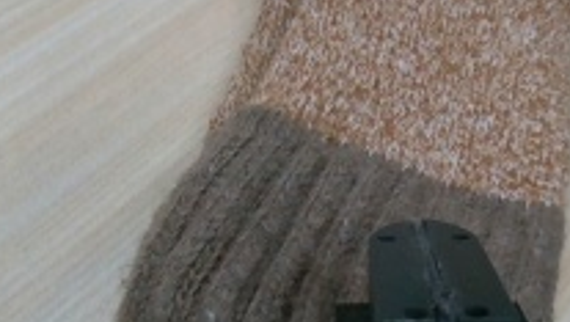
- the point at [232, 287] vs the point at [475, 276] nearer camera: point at [475, 276]
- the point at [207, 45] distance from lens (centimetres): 19.6
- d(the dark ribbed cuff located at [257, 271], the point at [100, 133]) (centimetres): 7.8
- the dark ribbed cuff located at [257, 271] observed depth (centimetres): 11.9
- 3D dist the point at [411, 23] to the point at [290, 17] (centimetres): 3.7
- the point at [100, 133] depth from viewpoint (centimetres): 17.6
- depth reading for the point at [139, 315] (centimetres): 11.0
